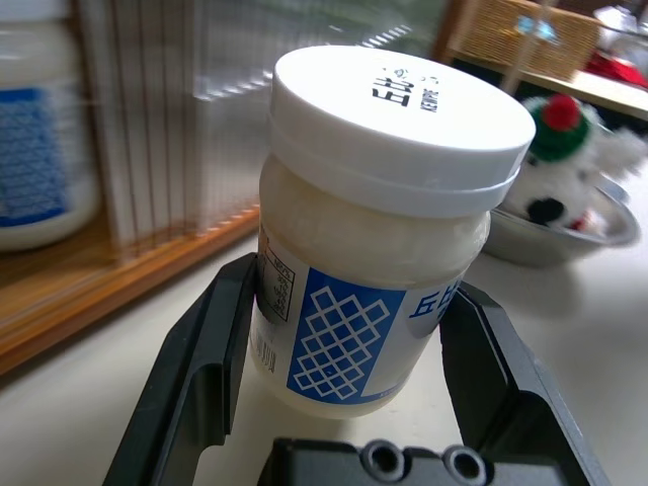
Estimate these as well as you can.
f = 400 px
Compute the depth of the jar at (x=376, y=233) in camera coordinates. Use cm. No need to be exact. about 7 centimeters
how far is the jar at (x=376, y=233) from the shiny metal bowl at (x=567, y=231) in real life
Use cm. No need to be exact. about 20 centimeters
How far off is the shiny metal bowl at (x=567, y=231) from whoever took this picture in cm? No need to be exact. about 23 centimeters
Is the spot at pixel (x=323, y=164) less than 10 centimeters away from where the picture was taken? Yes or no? yes
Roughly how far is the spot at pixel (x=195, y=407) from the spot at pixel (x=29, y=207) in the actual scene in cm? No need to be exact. about 11 centimeters
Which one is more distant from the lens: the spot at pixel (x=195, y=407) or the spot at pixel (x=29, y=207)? the spot at pixel (x=29, y=207)
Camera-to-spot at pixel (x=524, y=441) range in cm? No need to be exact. about 7 centimeters
